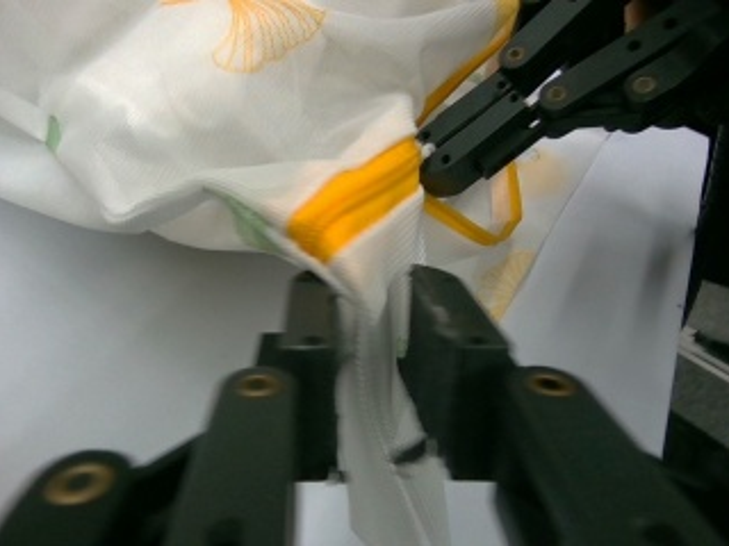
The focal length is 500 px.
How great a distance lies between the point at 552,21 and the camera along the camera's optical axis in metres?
0.17

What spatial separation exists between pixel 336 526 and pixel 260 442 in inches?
5.30

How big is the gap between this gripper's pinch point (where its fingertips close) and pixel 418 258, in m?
0.02

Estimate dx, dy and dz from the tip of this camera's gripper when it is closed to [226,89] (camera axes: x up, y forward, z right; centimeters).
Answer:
(5.9, 2.2, -4.1)

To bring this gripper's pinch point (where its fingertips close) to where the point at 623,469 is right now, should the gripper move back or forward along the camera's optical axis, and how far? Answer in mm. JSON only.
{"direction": "back", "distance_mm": 58}

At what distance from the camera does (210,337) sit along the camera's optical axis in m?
0.20

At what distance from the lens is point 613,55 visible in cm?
14.6

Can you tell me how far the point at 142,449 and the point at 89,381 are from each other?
0.112ft

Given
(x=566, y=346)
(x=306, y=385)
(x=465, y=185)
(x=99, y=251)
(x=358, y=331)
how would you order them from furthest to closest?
(x=566, y=346), (x=99, y=251), (x=465, y=185), (x=358, y=331), (x=306, y=385)

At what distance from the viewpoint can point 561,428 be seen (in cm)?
6.3

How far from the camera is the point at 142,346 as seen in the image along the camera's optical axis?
19.4 centimetres

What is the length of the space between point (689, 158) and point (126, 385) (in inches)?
17.52

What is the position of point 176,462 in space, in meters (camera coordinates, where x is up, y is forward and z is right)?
(-0.026, 0.065, -0.026)

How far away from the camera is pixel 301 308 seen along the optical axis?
9.2 cm

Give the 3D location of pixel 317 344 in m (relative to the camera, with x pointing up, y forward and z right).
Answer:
(-0.012, 0.080, -0.008)

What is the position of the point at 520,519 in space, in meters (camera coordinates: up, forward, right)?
(-0.034, 0.068, 0.021)

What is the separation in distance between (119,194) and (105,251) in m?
0.09

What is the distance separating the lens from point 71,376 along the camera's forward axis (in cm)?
17.9

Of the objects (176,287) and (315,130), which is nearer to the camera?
(315,130)

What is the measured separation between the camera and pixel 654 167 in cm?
39.5

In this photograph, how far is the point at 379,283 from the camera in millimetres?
105

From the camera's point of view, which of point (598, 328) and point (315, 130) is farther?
point (598, 328)

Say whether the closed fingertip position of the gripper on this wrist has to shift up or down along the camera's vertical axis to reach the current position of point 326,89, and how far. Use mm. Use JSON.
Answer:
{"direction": "up", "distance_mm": 61}

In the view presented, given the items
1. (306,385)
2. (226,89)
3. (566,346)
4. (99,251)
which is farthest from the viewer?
(566,346)

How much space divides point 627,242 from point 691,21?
20.8 centimetres

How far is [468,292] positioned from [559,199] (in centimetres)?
26.8

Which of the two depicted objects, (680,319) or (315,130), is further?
(680,319)
